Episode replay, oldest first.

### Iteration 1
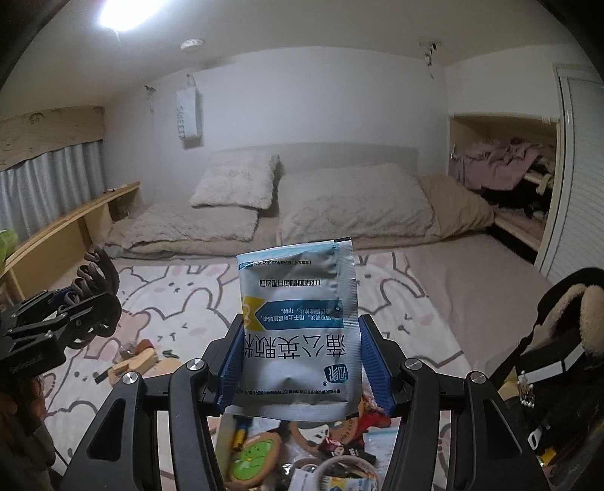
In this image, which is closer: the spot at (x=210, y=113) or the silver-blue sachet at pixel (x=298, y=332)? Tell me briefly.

Closer: the silver-blue sachet at pixel (x=298, y=332)

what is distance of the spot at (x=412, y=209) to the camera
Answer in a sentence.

Its depth is about 88.7 centimetres.


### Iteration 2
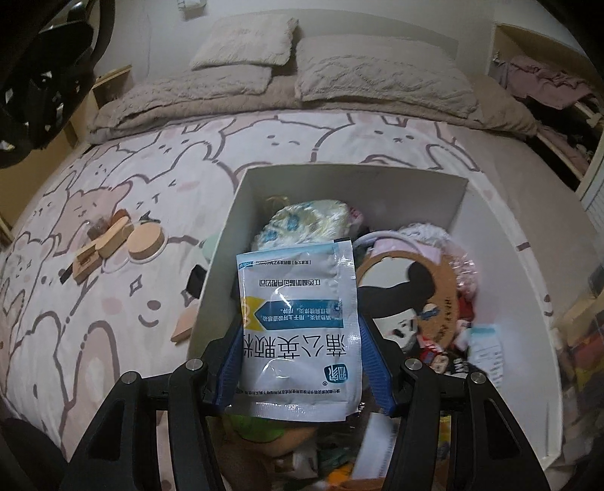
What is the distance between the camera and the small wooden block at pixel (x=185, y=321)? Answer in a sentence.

It's 22.8 centimetres away.

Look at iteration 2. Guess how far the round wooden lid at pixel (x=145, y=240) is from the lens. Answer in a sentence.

Its depth is about 30.0 centimetres.

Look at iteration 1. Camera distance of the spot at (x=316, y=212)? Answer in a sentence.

I'd estimate 91.1 centimetres.

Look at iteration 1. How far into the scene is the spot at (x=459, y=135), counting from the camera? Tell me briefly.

104.1 centimetres or so.

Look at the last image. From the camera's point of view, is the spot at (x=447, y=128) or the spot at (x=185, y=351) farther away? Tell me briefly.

Farther: the spot at (x=447, y=128)

